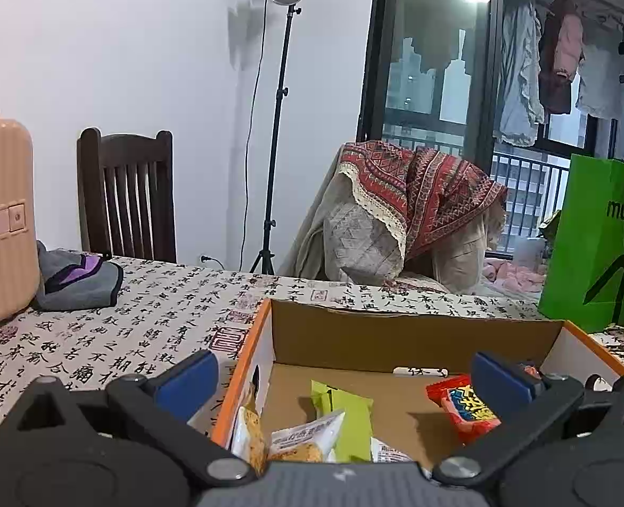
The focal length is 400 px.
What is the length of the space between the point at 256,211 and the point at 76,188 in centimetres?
106.4

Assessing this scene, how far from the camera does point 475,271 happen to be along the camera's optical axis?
47.40 inches

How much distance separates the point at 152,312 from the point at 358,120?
1.512 metres

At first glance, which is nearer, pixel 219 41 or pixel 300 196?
pixel 219 41

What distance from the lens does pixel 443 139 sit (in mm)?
1959

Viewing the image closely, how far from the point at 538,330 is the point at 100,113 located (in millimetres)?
906

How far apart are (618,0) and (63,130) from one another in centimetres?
296.3

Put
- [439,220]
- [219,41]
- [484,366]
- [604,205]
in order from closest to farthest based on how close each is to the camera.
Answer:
[484,366] < [604,205] < [439,220] < [219,41]

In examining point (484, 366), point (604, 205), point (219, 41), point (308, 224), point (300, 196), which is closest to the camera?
point (484, 366)

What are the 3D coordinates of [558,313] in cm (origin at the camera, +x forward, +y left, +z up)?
(53.2, -38.2, -9.4)

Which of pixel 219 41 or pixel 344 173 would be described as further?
pixel 219 41

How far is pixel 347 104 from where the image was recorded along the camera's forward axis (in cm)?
172.3

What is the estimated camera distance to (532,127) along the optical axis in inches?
87.48

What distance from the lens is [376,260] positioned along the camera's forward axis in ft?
3.438

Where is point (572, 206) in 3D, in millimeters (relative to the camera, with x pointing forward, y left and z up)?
(513, -395, 74)

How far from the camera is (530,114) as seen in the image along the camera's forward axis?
217.9 centimetres

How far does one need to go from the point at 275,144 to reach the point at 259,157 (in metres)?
0.103

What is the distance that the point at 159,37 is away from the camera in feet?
3.090

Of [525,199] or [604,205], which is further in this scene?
[525,199]

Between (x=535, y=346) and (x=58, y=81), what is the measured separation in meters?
0.873

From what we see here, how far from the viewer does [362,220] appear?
1.090 m

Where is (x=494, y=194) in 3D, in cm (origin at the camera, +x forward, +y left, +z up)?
(109.4, -54.3, 18.0)

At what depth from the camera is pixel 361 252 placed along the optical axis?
106.3cm
